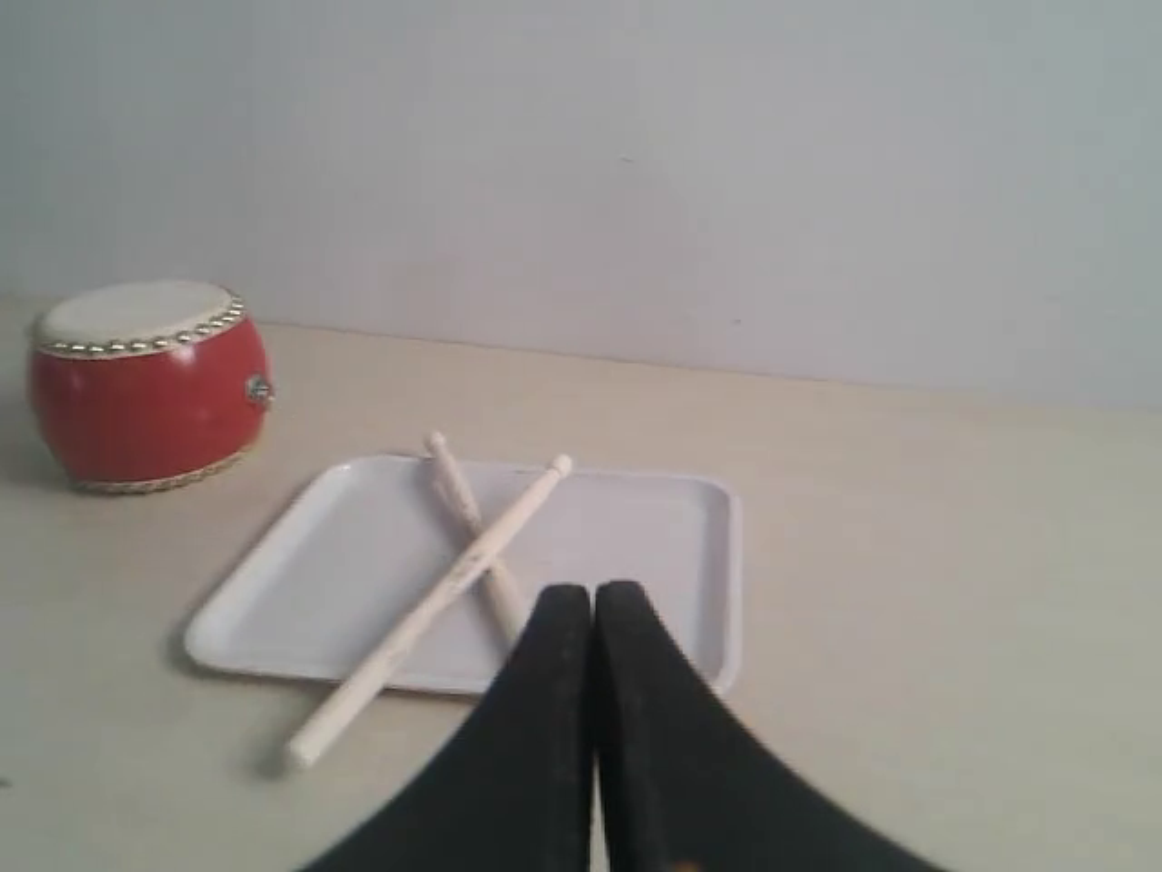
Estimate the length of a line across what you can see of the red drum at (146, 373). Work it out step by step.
Real size ≈ 13.4 cm
Edge pixels: (129, 286), (169, 488)
Size in pixels = √((169 − 129)² + (488 − 286)²) = 206 px
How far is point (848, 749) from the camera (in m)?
0.37
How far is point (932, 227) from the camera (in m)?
0.60
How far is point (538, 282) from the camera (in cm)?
72.5
